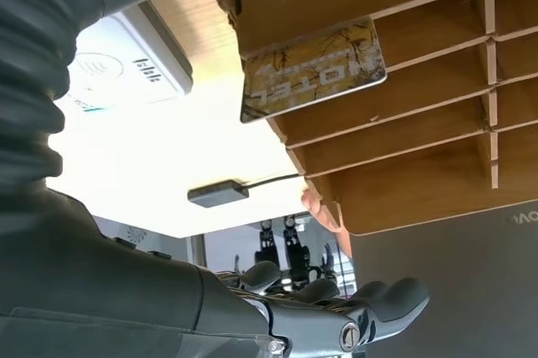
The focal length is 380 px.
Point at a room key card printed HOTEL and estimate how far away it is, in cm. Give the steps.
Position in the image: (328, 66)
Opposite edges: (244, 91), (380, 48)
Size in pixels = √((380 - 244)² + (91 - 48)²) = 143 px
Actual size ≈ 5.6 cm
Depth = focal length · actual size / size in pixels = 380 · 5.6 / 143 = 14.9 cm
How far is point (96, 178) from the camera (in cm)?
43.6
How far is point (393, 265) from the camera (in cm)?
35.1
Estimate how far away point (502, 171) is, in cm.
24.4
